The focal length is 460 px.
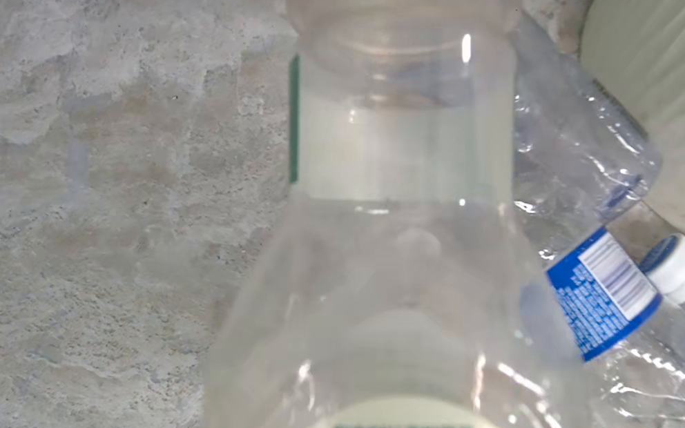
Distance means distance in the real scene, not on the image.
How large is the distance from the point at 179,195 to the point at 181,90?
57mm

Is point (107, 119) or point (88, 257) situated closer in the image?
point (88, 257)

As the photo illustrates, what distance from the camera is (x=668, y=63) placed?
21.8cm

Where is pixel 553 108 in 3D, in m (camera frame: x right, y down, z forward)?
(0.108, -0.050, 0.233)

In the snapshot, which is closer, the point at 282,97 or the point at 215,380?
the point at 215,380

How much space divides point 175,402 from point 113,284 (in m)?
0.062

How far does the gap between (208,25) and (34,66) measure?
91 mm

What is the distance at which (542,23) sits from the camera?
306 mm

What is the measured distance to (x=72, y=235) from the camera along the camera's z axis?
9.56 inches

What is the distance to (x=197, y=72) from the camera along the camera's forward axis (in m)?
0.276

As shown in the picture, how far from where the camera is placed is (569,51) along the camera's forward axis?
30.1cm

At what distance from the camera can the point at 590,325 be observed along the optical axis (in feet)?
0.629

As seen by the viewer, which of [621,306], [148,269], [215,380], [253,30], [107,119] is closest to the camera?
[621,306]

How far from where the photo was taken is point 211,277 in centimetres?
24.0

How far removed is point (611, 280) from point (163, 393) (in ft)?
0.689

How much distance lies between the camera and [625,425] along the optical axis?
0.746 ft

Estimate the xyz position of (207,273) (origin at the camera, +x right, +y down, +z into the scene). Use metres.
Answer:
(-0.067, 0.029, 0.241)

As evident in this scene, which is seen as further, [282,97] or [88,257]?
[282,97]

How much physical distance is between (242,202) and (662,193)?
23.6 centimetres

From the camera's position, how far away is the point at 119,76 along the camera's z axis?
0.892 ft

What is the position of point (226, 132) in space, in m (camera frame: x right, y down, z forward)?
(-0.062, -0.040, 0.266)

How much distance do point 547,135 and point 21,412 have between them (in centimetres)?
27.7

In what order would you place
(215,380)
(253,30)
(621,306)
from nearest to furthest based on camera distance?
(621,306)
(215,380)
(253,30)
